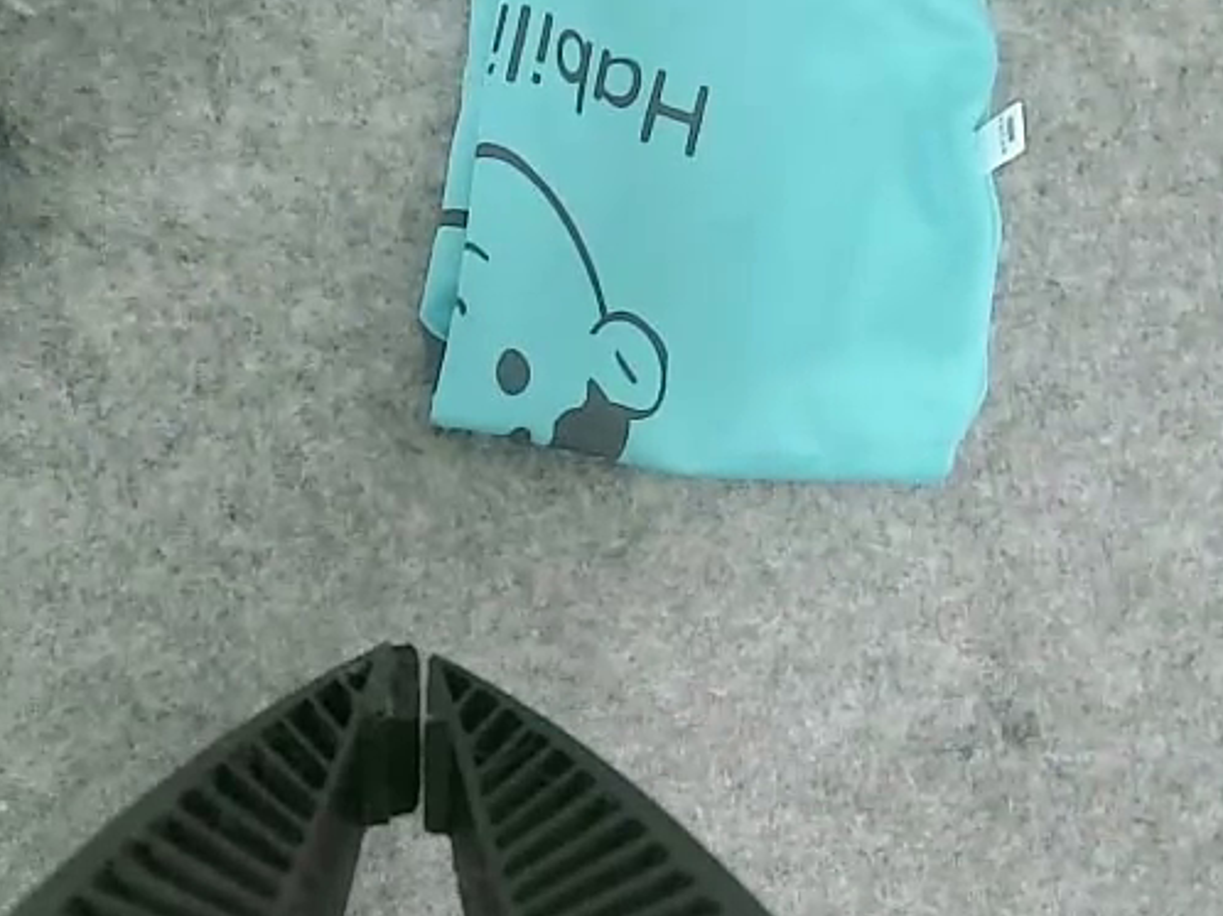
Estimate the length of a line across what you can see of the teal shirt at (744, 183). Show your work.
True size: about 15.0 cm
Endpoints: (452, 139), (1001, 222)
Apparent size = sqrt((1001 - 452)^2 + (222 - 139)^2) = 555 px
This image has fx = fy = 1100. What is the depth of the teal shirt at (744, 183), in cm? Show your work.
Distance = focal length * true size / apparent size = 1100 * 15.0 / 555 = 29.7 cm
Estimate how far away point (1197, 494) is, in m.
0.352
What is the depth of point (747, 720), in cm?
31.3
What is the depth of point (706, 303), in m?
0.285
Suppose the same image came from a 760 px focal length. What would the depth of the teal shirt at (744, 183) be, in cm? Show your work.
Distance = focal length * true size / apparent size = 760 * 15.0 / 555 = 20.5 cm
